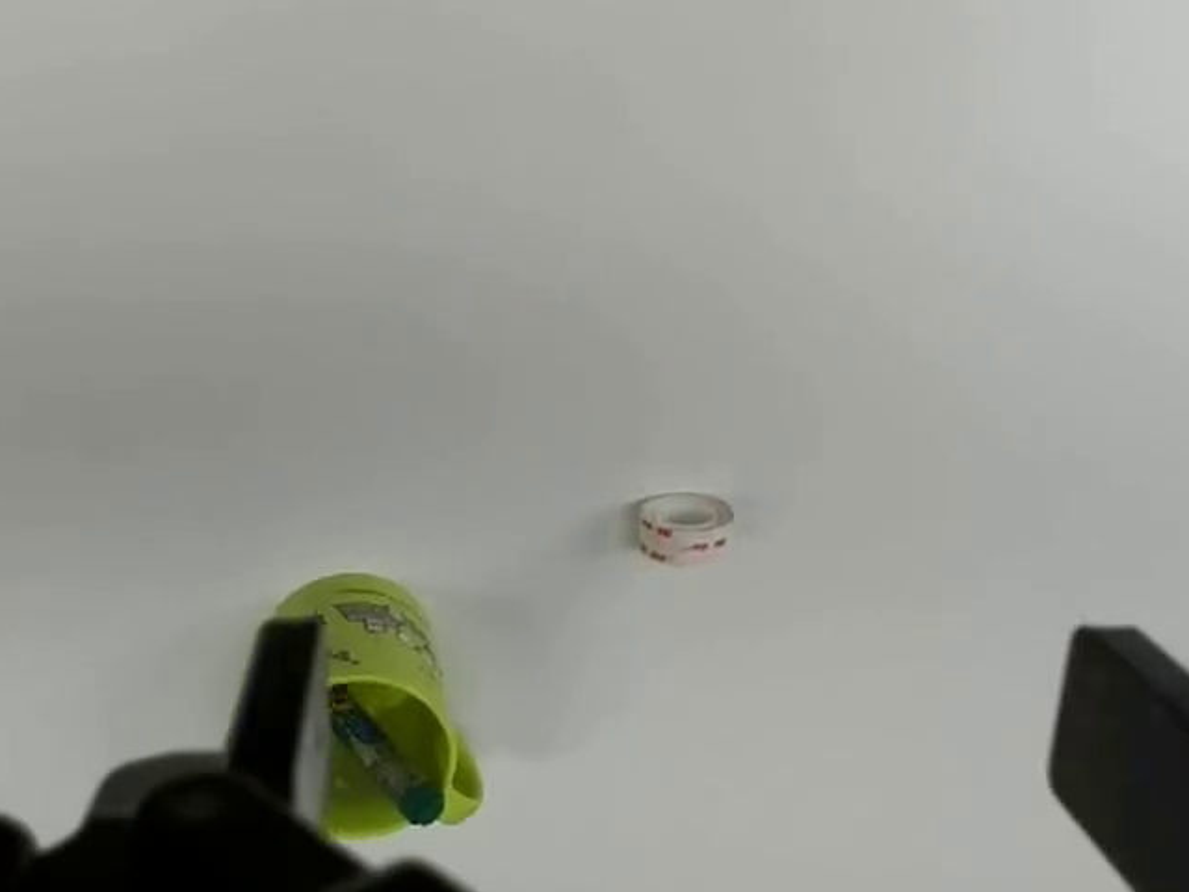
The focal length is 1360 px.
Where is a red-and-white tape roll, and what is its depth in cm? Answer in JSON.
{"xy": [680, 521], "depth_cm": 64.1}
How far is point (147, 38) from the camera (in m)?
0.54
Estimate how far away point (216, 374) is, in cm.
60.5
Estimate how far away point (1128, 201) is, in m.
0.61
